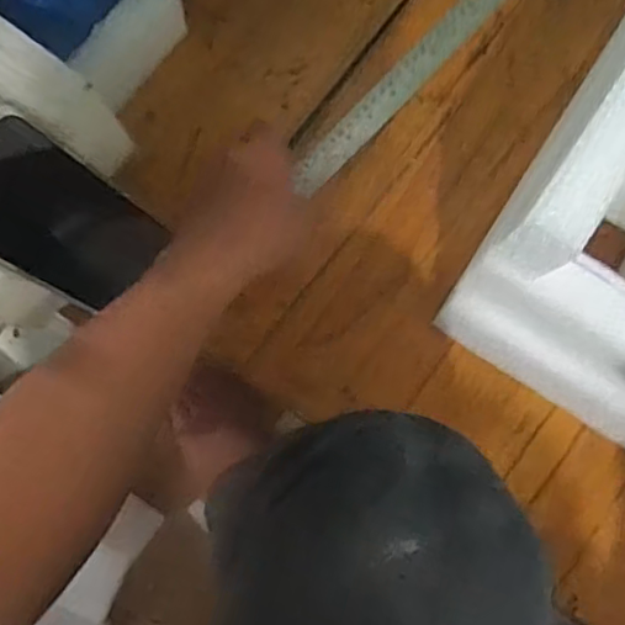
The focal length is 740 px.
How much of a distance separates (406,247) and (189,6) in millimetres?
271

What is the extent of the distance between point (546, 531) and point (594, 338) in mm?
179

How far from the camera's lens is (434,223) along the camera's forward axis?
59.1cm

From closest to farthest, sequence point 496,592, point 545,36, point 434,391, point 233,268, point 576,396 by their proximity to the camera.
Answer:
point 496,592, point 233,268, point 576,396, point 434,391, point 545,36

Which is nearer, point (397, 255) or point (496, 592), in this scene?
point (496, 592)

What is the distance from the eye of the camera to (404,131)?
0.604 meters

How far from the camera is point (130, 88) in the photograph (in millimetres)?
595

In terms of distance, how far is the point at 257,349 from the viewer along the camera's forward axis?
571mm

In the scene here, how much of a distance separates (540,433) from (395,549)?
1.034ft

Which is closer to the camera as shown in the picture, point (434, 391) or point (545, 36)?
point (434, 391)

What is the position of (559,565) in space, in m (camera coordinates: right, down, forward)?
(0.181, 0.185, 0.542)

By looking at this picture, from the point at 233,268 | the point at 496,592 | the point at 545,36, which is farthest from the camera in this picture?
the point at 545,36

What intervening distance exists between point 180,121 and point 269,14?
0.397ft

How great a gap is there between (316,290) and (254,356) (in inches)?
2.78

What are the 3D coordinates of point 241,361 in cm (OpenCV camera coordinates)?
(-5.5, 3.8, 56.9)

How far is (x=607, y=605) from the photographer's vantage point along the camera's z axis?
53.2 centimetres

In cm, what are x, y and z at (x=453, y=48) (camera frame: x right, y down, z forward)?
(11.7, -21.8, 61.4)

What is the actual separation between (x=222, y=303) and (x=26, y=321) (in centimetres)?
15.8

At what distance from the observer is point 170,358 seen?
388 mm

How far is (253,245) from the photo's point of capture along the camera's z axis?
0.437m

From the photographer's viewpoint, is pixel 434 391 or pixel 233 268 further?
pixel 434 391

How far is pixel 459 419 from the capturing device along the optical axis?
1.846 ft

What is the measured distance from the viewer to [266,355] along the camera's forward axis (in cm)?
56.9
